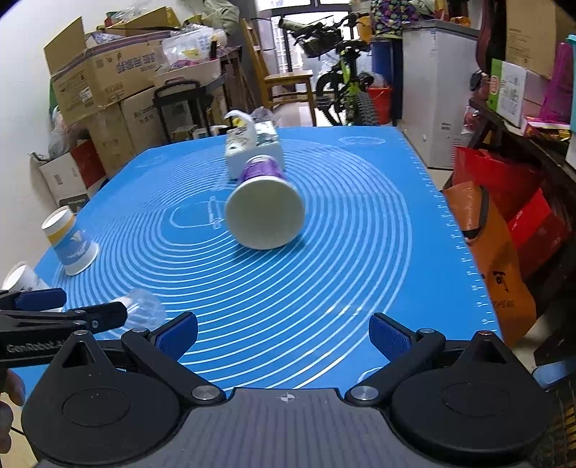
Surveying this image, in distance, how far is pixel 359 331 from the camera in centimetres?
20.8

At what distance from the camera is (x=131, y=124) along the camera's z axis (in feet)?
2.447

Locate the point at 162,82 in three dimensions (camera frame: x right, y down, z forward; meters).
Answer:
(-0.418, -0.577, 0.702)

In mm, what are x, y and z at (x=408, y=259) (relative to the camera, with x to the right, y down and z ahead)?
(124, 5, 255)

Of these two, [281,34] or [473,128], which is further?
[281,34]

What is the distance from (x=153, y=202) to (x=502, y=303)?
732 millimetres

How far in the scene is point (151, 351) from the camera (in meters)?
0.073

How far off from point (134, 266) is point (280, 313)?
0.658ft

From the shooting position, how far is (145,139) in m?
0.829

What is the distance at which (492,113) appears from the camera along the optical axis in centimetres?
66.1

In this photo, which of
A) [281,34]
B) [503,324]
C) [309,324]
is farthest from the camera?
[281,34]

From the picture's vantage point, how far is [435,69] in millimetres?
911

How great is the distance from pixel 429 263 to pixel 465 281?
0.143 ft

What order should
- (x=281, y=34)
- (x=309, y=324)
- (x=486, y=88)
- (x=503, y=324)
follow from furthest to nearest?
(x=281, y=34) > (x=486, y=88) > (x=503, y=324) > (x=309, y=324)

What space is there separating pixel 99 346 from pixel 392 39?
80.70 inches

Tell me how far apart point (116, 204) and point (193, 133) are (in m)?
0.557

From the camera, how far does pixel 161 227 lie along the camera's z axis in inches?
13.91

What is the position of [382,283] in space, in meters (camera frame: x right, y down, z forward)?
(0.089, 0.027, 0.239)

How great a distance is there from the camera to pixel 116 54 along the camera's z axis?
1.861ft

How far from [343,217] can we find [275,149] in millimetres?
165

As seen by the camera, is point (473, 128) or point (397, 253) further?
point (473, 128)

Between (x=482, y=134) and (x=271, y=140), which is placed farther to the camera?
(x=482, y=134)

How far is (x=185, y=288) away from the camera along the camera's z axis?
10.41 inches
